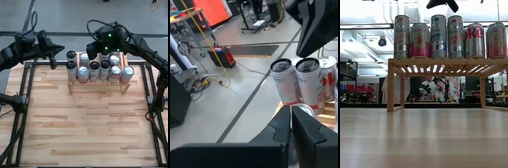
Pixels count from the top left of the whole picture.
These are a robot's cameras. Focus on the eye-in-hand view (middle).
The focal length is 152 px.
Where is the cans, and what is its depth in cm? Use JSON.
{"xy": [310, 84], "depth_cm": 33.8}
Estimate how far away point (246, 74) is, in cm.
265.1
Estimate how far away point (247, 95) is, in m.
2.193
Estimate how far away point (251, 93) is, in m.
2.191
